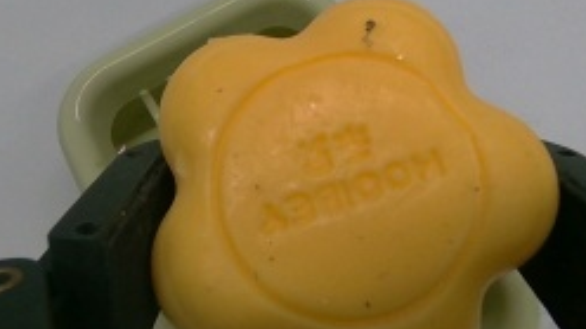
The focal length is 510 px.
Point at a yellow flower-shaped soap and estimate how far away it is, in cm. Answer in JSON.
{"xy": [367, 200], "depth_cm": 6.8}
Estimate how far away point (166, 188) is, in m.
0.09
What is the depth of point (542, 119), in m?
0.17
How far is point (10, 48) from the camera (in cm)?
17.7
